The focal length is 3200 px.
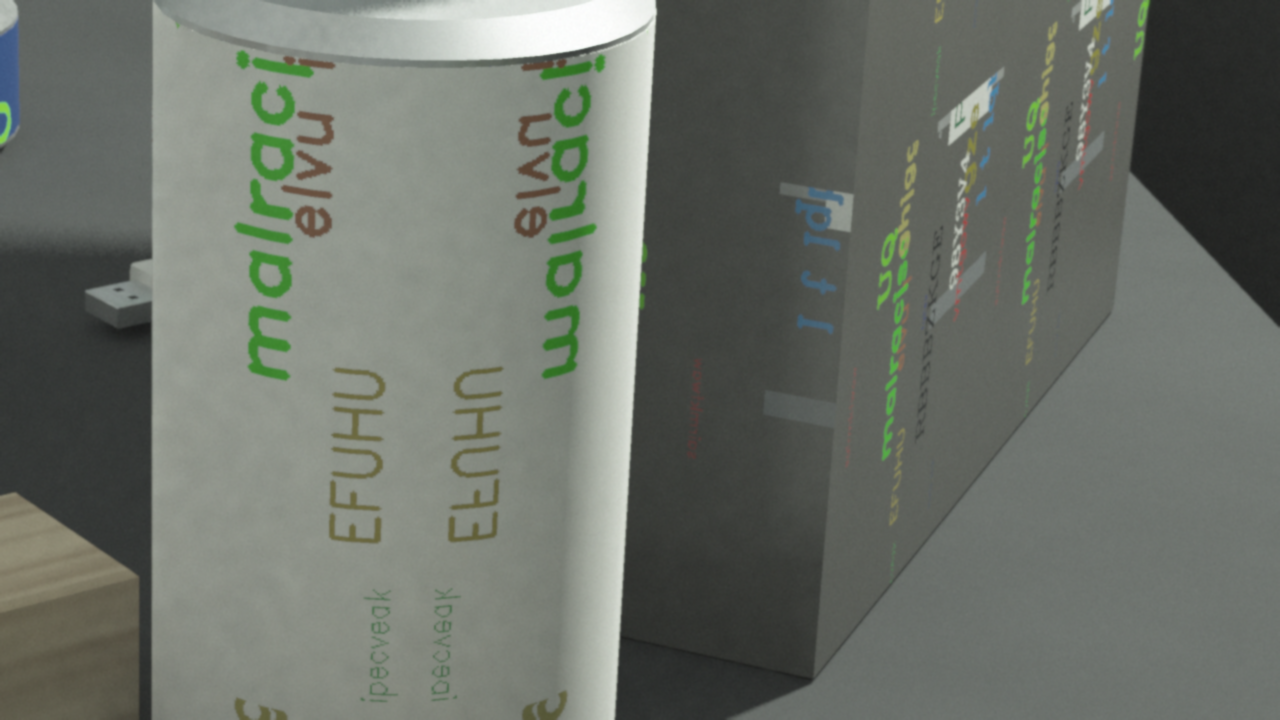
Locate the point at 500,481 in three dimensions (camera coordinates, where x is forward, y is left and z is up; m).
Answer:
(0.415, 0.018, -0.016)

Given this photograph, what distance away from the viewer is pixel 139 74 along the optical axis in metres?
0.804

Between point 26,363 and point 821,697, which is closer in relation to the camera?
point 821,697

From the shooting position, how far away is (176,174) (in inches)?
16.22

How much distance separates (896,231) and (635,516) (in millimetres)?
61

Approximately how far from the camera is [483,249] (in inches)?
15.84

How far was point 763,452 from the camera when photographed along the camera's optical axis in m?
0.493

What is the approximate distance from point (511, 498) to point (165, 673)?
0.195ft

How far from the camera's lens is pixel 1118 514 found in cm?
57.3

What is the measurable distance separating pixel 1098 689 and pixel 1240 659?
0.028m

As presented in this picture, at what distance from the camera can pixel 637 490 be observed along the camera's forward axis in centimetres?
50.4

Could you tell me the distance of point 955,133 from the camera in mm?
524

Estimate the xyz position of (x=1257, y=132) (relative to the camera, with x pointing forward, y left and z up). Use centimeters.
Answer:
(98.1, -18.9, 7.0)

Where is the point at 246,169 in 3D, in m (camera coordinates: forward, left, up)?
(0.402, 0.049, 0.024)

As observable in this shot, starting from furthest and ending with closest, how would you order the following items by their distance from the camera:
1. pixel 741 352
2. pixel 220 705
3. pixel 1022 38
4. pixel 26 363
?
pixel 26 363 > pixel 1022 38 > pixel 741 352 > pixel 220 705

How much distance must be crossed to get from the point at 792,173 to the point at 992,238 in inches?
3.69

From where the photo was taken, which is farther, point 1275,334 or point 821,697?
point 1275,334

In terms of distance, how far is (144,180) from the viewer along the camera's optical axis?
2.373ft

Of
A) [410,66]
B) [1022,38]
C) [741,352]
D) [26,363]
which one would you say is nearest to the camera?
[410,66]

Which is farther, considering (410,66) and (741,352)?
(741,352)

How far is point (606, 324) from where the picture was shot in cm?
42.1

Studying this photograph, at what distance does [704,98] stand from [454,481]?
0.092 metres

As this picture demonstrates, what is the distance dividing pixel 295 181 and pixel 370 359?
2.5 centimetres
